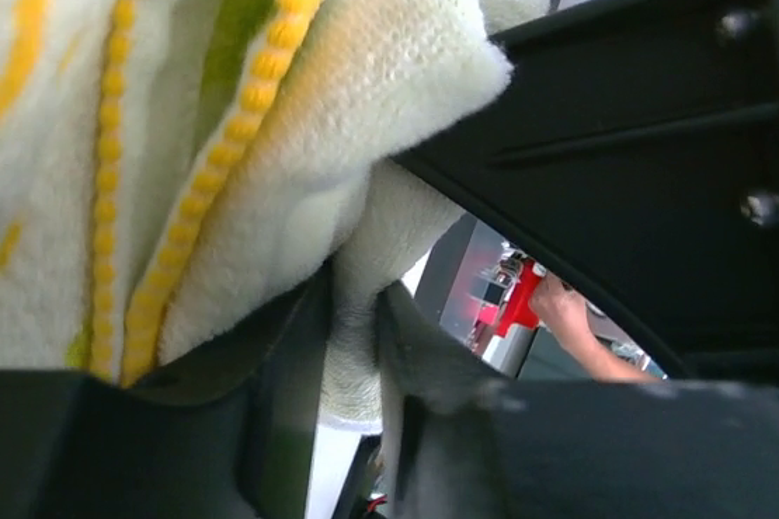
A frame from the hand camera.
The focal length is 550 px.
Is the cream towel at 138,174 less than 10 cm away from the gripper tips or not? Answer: yes
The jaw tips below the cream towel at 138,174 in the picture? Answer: yes
